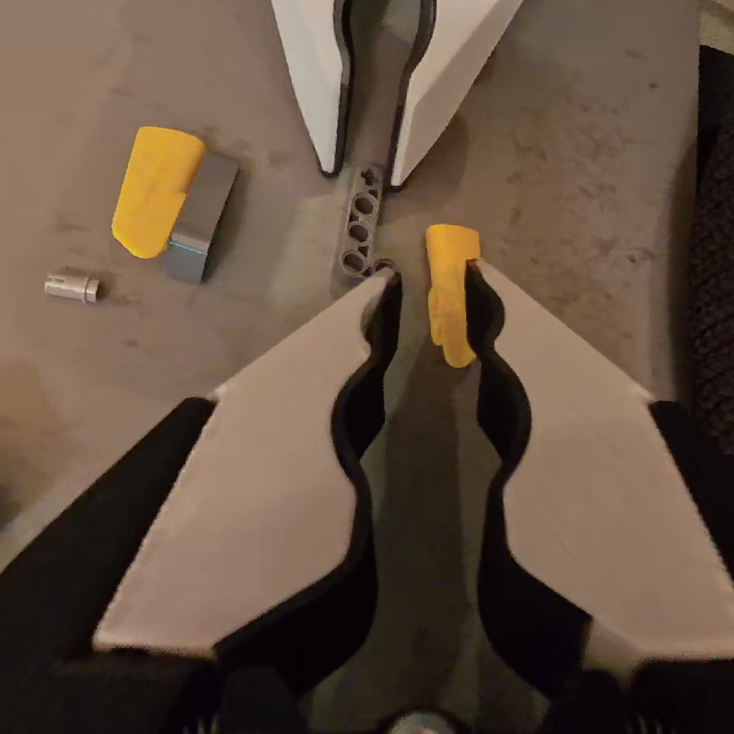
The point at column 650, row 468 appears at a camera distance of 8.1 cm.
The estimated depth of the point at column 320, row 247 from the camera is 16.3 cm.
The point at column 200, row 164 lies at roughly 15.1 cm from the camera.
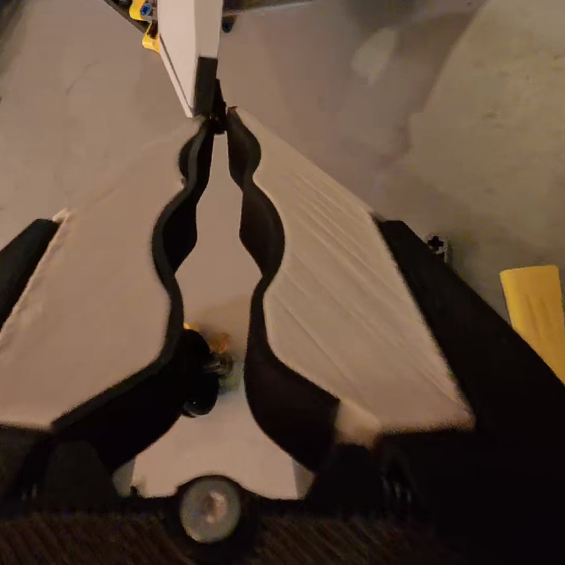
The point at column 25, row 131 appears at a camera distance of 29.1 cm.
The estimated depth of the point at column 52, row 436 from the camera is 6.5 cm.
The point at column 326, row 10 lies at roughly 21.6 cm from the camera.
